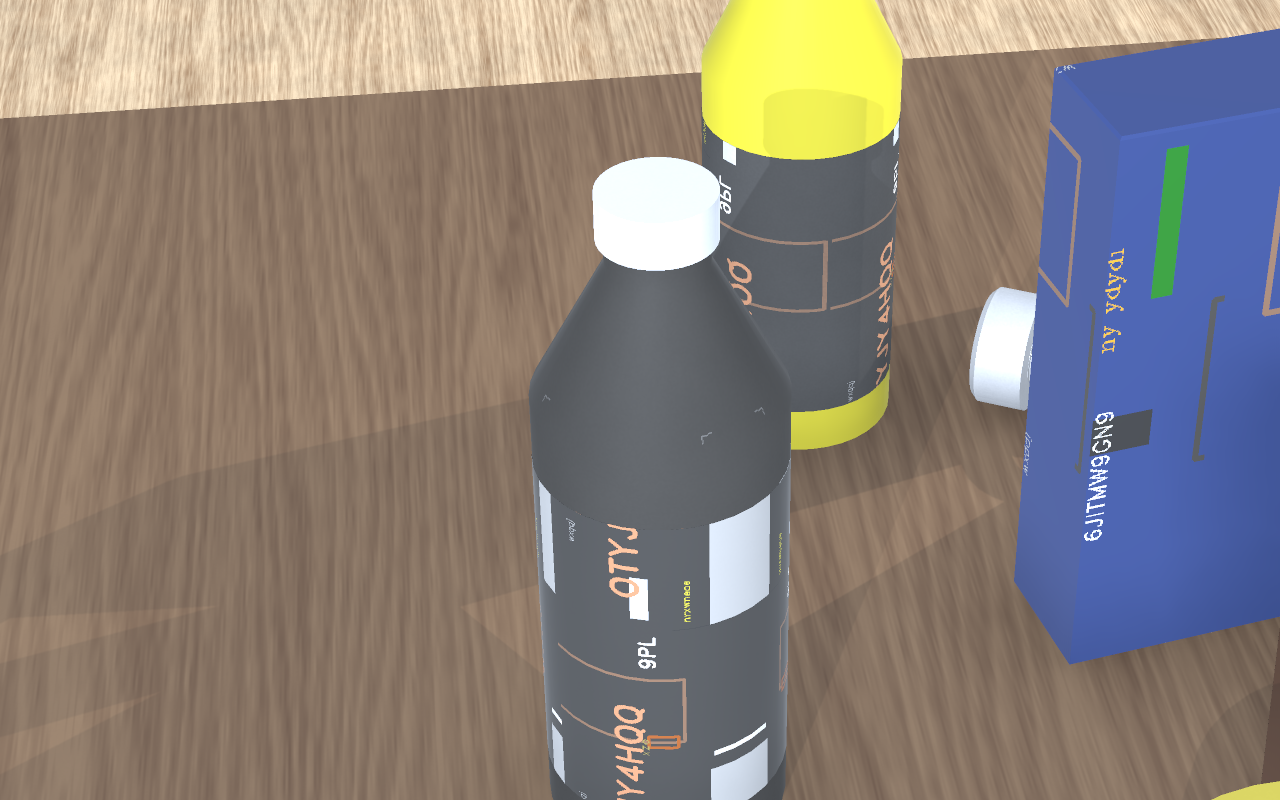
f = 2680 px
the bottle at (662, 511) to the surface at (531, 625) dist	159 millimeters
distance between the surface at (908, 285) and the surface at (18, 568)	321 millimeters
the bottle at (662, 511) vs the surface at (531, 625) farther	the surface at (531, 625)
